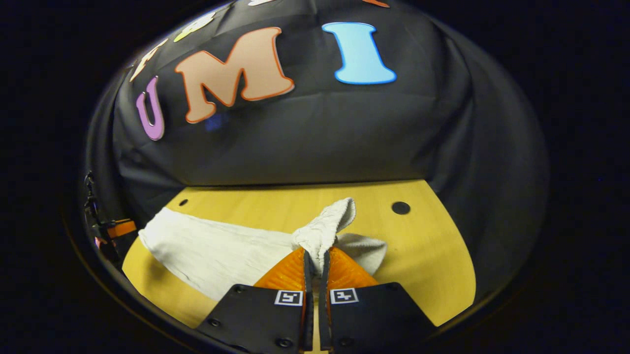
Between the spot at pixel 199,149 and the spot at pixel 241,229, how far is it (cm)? 36.0 centimeters
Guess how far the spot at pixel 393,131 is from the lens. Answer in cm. 37.8 centimeters
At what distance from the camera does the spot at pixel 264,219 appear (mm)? 417 millimeters
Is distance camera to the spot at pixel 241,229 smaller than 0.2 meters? no
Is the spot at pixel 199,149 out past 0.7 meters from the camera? no
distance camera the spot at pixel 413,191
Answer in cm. 43.3 centimeters
